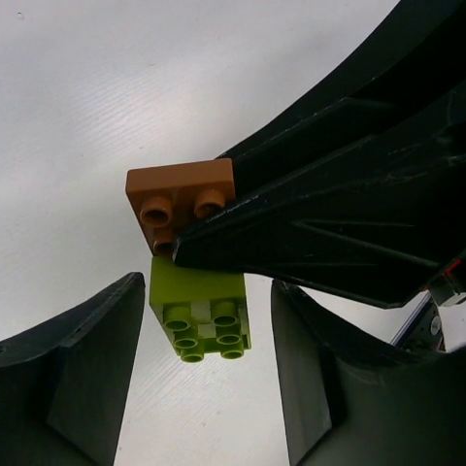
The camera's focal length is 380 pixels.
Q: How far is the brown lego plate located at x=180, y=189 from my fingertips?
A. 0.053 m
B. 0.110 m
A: A.
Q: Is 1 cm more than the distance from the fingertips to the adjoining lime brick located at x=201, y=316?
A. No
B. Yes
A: A.
